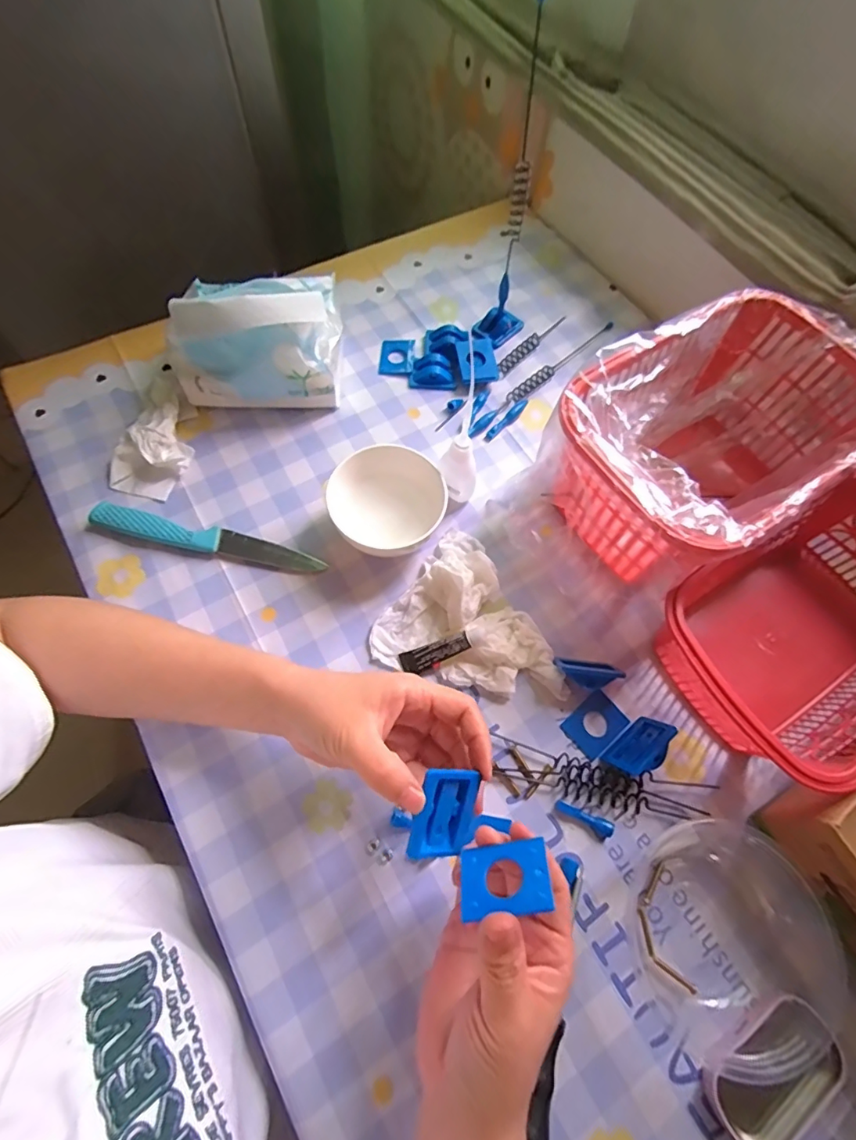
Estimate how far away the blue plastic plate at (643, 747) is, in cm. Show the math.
Edges: (652, 719), (625, 774)
True span parallel to the image plane ≈ 4.2 cm
Span in pixels = √((652 - 625)² + (774 - 719)²) = 61 px
Focal length ≈ 500 px
Depth = focal length × true span / span in pixels = 500 × 4.2 / 61 = 34.4 cm
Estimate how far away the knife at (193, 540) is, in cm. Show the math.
Edges: (87, 515), (327, 568)
True span parallel to the image plane ≈ 19.3 cm
Span in pixels = √((327 - 87)² + (568 - 515)²) = 246 px
Depth = focal length × true span / span in pixels = 500 × 19.3 / 246 = 39.2 cm
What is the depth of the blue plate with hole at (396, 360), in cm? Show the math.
Edges: (396, 339), (396, 376)
True span parallel to the image plane ≈ 3.5 cm
Span in pixels = 376 - 339 = 37 px
Depth = focal length × true span / span in pixels = 500 × 3.5 / 37 = 47.3 cm
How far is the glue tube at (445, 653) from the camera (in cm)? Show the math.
Edges: (400, 667), (481, 638)
True span parallel to the image plane ≈ 6.2 cm
Span in pixels = √((481 - 400)² + (667 - 638)²) = 86 px
Depth = focal length × true span / span in pixels = 500 × 6.2 / 86 = 36.0 cm
